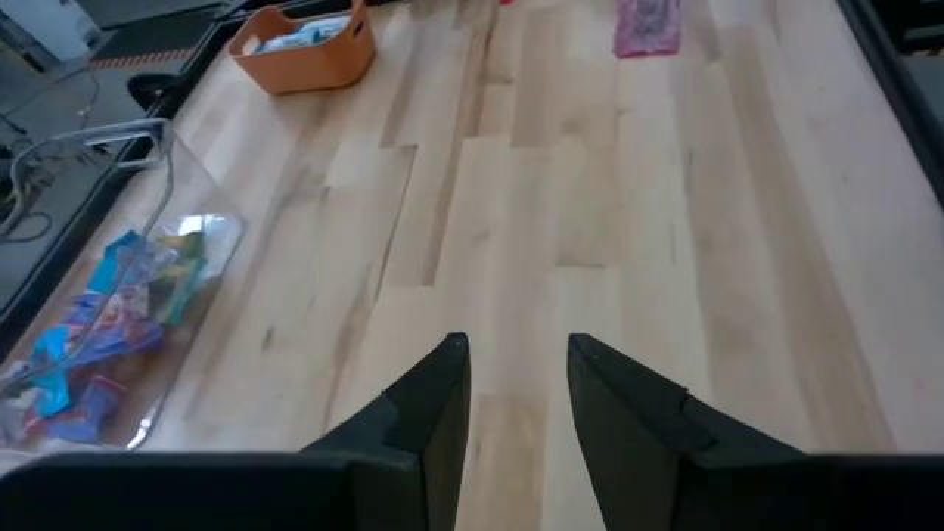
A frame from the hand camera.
Question: I'm teleoperating. How do I nudge the gripper in its own frame to get to the red candy packet at (646, 36)? A rough figure will do.
Answer: 15 cm right, 11 cm up and 40 cm forward, relative to the hand.

